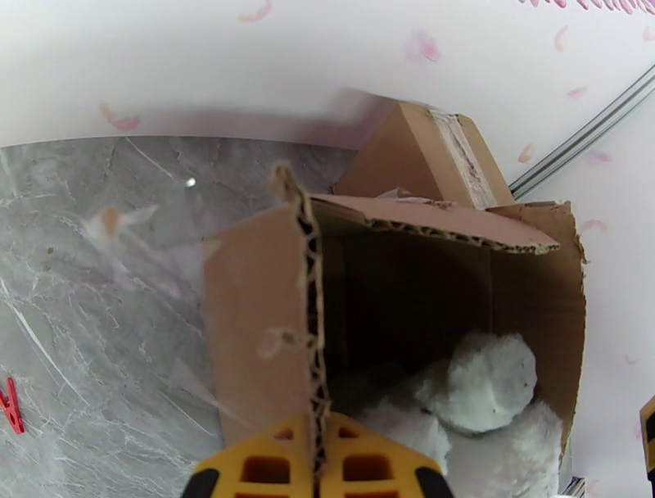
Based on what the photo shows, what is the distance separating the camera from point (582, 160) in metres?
0.543

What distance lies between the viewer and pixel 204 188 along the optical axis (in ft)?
1.245

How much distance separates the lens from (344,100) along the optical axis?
40.3 cm

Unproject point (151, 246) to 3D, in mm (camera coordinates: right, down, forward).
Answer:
(-175, -10, 328)

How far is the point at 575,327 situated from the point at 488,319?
0.199 ft

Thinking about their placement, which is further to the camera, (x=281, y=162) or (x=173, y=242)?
(x=281, y=162)

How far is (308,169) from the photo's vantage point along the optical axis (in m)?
0.453

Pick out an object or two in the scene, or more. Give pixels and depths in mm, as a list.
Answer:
- plush [483,386]: 131 mm

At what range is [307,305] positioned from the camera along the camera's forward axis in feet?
0.199

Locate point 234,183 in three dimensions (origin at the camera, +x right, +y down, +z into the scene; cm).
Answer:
(-10.2, -8.8, 39.9)

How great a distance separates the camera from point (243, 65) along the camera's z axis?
320mm

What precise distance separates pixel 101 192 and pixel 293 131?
0.258 m

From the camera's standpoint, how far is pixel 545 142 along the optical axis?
0.556 m

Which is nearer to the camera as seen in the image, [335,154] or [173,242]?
[173,242]

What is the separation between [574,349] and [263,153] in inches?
15.95

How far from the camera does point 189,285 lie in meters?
0.330

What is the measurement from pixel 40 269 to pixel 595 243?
91.1 cm

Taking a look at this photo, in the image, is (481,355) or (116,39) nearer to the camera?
(481,355)
